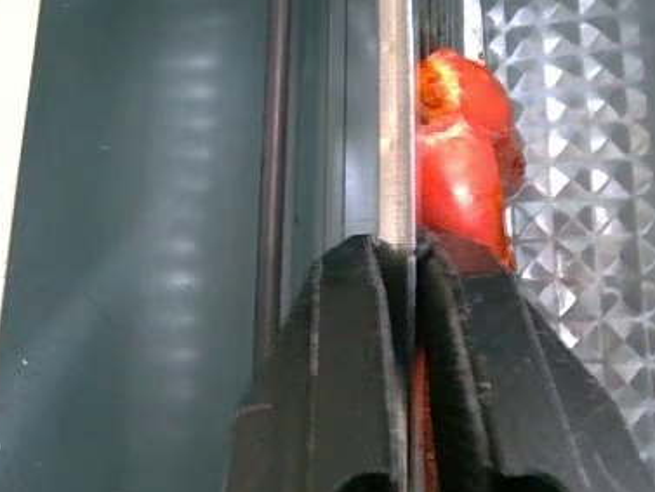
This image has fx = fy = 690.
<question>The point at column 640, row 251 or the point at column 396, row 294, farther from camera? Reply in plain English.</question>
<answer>The point at column 640, row 251 sits farther back.</answer>
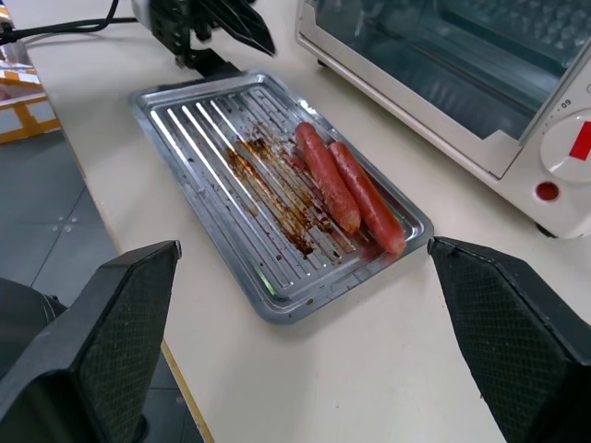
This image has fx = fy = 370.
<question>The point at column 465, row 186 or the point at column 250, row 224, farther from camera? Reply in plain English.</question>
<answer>The point at column 465, row 186 sits farther back.</answer>
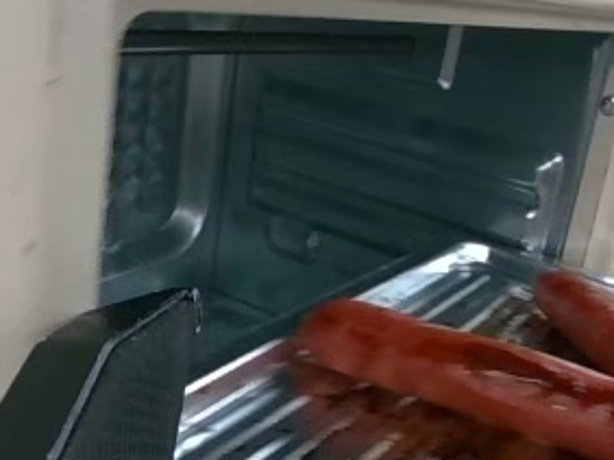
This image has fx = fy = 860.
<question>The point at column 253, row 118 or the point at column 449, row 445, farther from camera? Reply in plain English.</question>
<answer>The point at column 253, row 118 sits farther back.</answer>
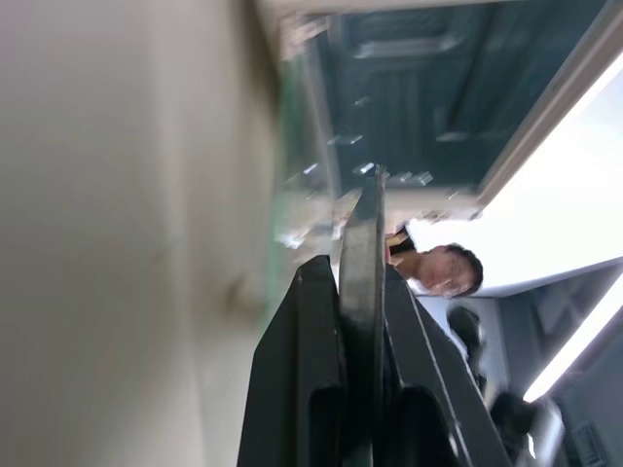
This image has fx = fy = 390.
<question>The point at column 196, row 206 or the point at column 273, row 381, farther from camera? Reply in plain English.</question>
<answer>The point at column 196, row 206 sits farther back.</answer>
